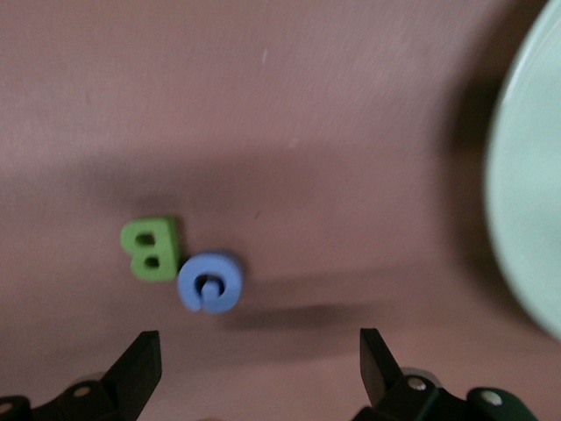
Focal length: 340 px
Nudging the pale green plate @ [522, 193] so it sits further from the image's vertical centre line means moving it which way, right or left?
right
Which way, right or left, should you tell someone standing in front of the camera and facing it to turn so the green letter @ [149, 239] is straight ahead?
right
During a right-to-left gripper sweep in the camera's view, is the green letter @ [149, 239] reached after or before the gripper's present spot?
after
Taking x to grow rightward, would the offset dx = x_centre - x_object for the pale green plate @ [522, 193] be negative or positive?
negative
